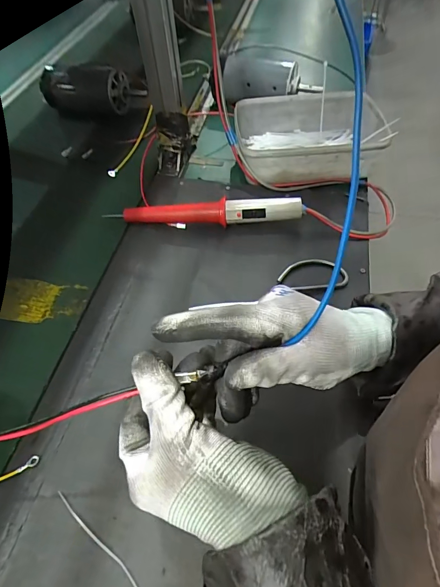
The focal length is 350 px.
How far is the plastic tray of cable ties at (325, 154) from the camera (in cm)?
57.4
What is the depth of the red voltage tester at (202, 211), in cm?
50.3
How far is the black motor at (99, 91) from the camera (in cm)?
69.6
